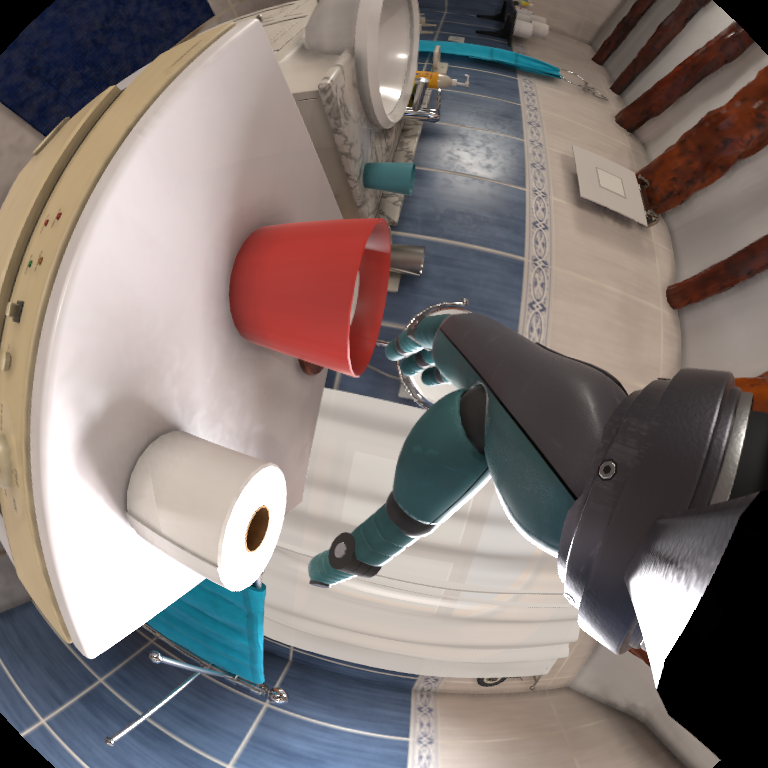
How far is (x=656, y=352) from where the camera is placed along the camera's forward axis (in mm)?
668

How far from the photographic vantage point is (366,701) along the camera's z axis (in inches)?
22.92

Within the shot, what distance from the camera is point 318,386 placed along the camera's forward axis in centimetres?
60.3

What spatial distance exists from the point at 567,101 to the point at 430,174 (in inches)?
36.13

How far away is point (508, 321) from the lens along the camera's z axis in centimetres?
72.3

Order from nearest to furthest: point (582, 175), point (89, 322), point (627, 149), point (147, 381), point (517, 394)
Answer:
point (517, 394) → point (89, 322) → point (147, 381) → point (582, 175) → point (627, 149)

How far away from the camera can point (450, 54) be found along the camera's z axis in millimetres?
830

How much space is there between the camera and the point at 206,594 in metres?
0.439

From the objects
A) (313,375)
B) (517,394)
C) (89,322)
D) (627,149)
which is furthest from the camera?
(627,149)

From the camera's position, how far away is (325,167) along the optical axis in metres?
0.510

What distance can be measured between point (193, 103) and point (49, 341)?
0.193 m

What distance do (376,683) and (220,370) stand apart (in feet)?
3.622

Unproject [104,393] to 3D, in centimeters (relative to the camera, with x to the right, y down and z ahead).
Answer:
(-18.4, 0.6, 14.1)

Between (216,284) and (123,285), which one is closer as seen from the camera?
(123,285)

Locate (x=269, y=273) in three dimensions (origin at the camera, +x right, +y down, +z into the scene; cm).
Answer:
(-10.1, -9.8, 24.5)

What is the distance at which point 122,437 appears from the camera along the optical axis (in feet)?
0.526

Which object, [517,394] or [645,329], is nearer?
[517,394]

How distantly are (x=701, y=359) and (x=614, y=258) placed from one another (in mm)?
430

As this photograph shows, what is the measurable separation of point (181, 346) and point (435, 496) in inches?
9.14

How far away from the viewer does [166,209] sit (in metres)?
0.154

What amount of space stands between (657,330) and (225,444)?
1.122 m

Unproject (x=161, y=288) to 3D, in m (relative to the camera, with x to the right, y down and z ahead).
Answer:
(-0.165, -0.071, 0.176)

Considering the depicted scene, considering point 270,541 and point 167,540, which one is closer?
point 167,540
